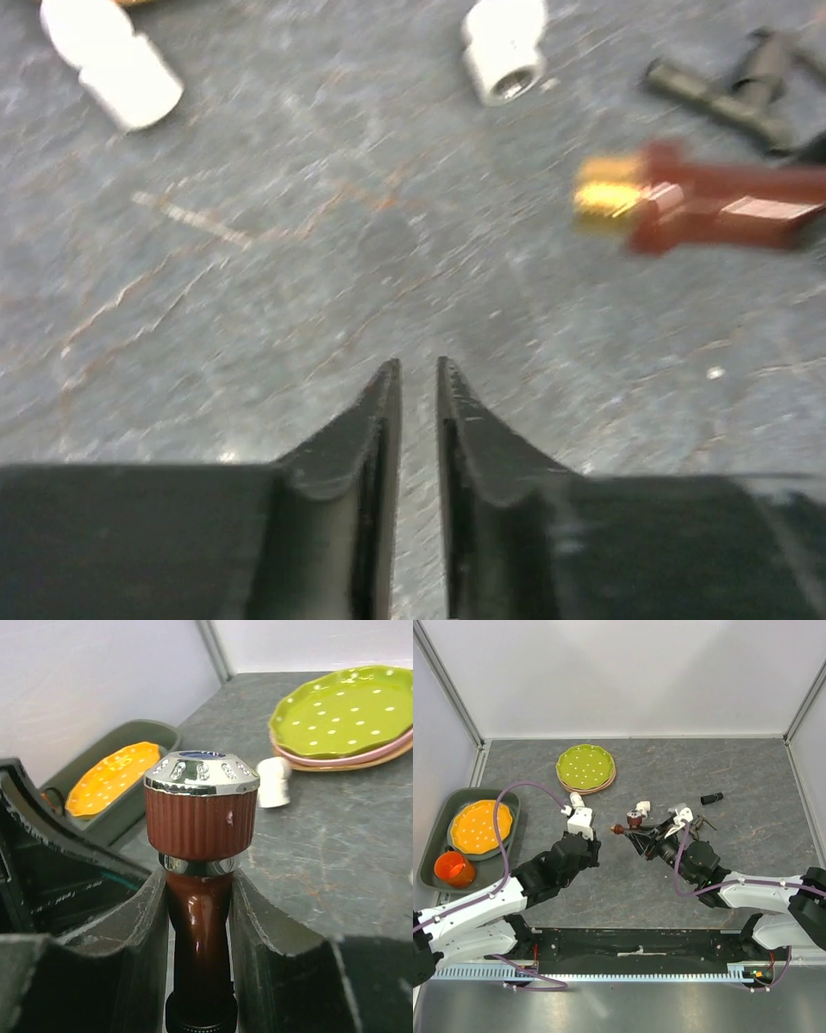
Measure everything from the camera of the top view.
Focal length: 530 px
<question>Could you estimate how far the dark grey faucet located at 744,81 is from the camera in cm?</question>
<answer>33.4 cm</answer>
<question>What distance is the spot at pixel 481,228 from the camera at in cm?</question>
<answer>30.5 cm</answer>
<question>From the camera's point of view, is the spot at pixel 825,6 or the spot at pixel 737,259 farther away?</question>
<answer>the spot at pixel 825,6</answer>
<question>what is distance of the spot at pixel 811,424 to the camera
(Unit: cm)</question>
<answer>30.6 cm</answer>
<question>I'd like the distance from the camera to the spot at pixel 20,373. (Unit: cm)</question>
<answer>25.7 cm</answer>
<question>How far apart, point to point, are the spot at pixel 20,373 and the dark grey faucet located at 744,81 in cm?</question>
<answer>44.5 cm</answer>
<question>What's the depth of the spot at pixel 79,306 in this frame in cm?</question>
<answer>26.7 cm</answer>
